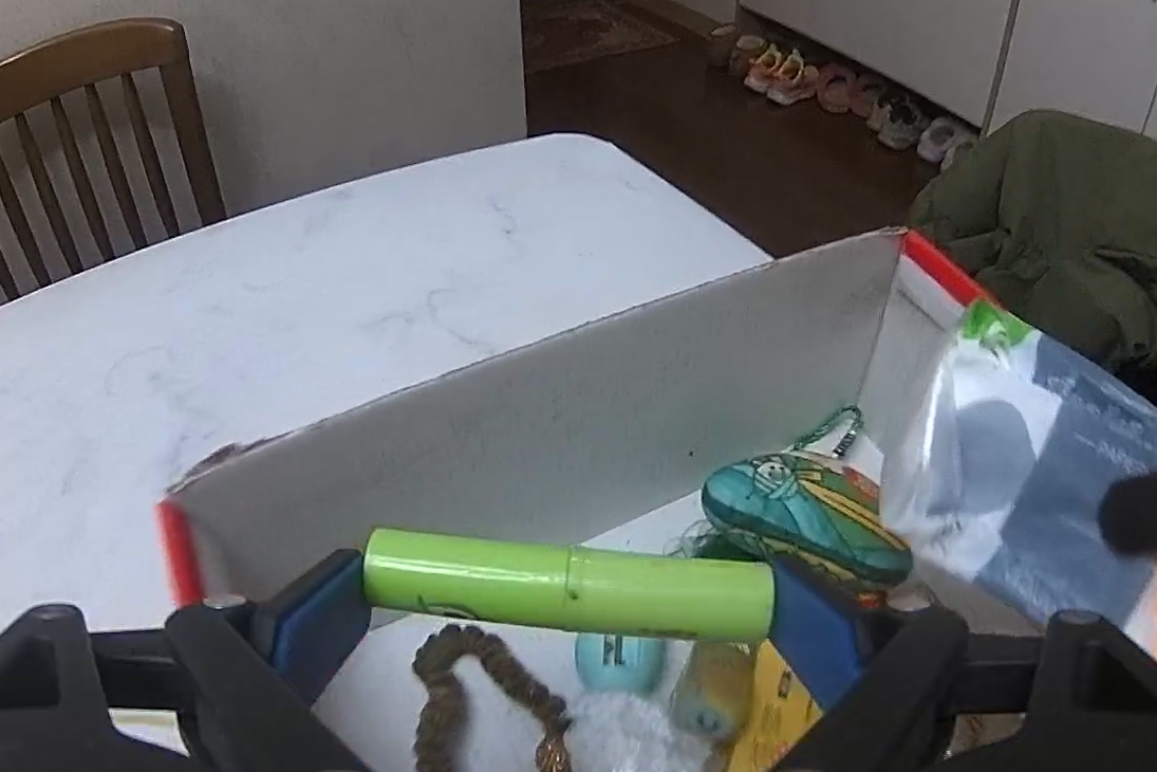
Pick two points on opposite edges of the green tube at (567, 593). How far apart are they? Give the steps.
Real size ~ 1.6 cm
Opposite edges: (564, 629), (571, 546)
Apparent size = sqrt((571 - 564)**2 + (629 - 546)**2) = 83 px
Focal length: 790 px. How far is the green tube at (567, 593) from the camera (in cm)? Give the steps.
Depth = focal length * real size / apparent size = 790 * 1.6 / 83 = 15.2 cm
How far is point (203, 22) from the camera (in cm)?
94.7
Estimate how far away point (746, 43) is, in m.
2.268
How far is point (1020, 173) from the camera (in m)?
0.592
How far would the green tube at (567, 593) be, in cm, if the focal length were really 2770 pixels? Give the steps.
Depth = focal length * real size / apparent size = 2770 * 1.6 / 83 = 53.4 cm
